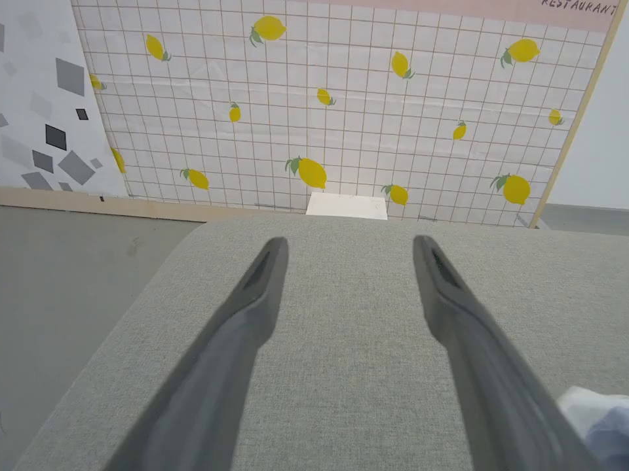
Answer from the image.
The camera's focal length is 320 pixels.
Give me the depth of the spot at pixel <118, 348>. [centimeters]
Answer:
27 cm
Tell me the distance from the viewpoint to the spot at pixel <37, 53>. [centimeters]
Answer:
75 cm
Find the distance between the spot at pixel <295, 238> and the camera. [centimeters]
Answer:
37 cm
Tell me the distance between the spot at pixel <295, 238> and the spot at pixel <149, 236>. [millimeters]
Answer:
725 mm
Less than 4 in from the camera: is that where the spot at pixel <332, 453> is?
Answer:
no
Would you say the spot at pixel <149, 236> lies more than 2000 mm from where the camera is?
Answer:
no
